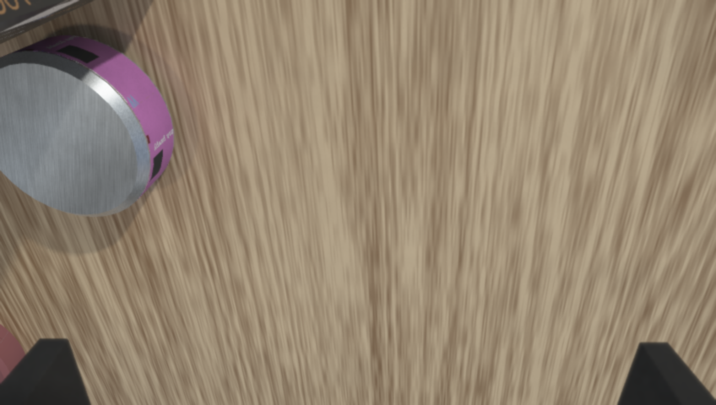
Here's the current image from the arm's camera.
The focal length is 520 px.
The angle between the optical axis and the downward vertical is 33°.
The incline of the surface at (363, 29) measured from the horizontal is 0°.
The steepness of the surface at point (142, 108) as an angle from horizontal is 90°.
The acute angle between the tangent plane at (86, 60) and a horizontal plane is 90°.
